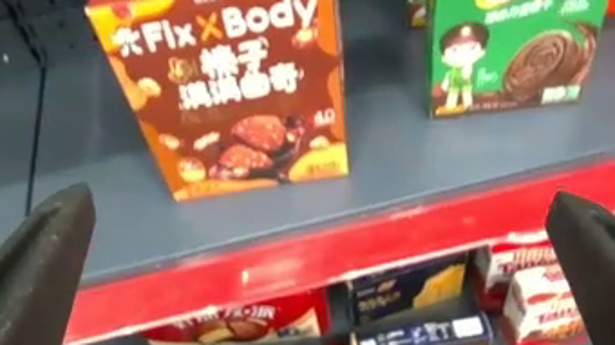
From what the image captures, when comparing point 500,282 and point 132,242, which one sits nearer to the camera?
point 132,242

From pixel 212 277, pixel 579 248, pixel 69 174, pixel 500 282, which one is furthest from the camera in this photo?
pixel 500 282

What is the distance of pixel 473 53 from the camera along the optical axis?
1.417 feet

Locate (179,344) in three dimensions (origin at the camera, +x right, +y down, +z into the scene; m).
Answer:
(-0.173, 0.233, 0.785)

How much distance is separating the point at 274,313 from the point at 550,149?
1.415 feet

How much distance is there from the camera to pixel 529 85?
0.454 m

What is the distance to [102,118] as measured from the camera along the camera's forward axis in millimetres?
535

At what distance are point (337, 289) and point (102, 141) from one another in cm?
45.5

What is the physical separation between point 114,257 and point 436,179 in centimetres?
23.8

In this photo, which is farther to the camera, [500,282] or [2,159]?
[500,282]

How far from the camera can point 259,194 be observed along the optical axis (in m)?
0.444

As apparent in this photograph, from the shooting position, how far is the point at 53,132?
1.743 ft

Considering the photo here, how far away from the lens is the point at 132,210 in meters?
0.451

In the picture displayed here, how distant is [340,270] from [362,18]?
267 millimetres

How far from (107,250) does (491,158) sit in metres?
0.287

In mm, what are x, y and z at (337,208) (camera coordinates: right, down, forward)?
(21, 27, 426)

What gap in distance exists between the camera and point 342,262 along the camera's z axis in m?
0.424

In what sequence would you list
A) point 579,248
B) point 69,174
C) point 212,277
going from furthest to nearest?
point 69,174, point 212,277, point 579,248

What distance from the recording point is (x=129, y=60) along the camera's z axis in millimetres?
351

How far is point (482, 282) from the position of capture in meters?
0.791

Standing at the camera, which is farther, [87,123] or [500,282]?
[500,282]

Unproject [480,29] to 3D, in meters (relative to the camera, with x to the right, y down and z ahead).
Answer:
(0.116, -0.096, 0.418)

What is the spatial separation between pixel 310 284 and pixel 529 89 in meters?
0.218
